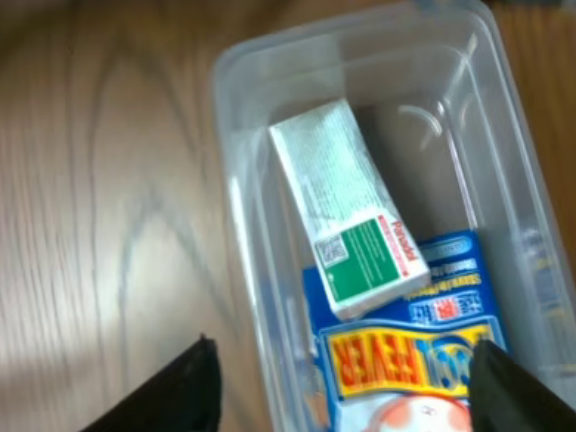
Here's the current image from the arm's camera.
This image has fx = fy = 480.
remaining end effector advance to the blue packet at x=415, y=369: 12.6 cm.
the blue packet at x=415, y=369 sideways correction: 3.8 cm to the right.
depth to the white box at x=337, y=190: 25.6 cm.
